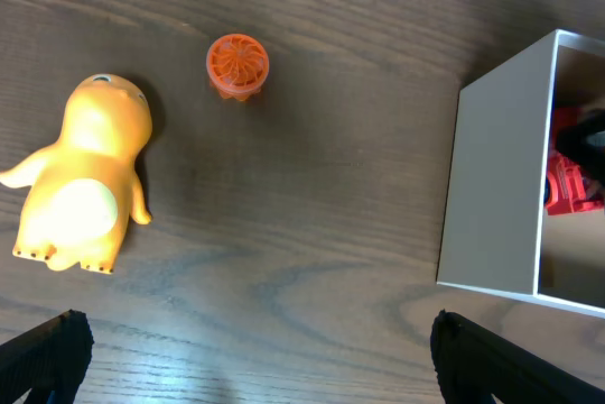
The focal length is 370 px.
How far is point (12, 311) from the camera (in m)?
0.274
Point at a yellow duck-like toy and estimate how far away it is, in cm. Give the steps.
Location: (83, 201)
Edge pixels: (73, 263), (75, 88)
Apparent span = sqrt((75 - 73)^2 + (263 - 88)^2) = 175 px
Physical span: about 11.7 cm
Distance from the camera = focal length * physical span / apparent span = 370 * 11.7 / 175 = 24.7 cm
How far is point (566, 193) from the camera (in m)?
0.286
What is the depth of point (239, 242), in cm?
30.3
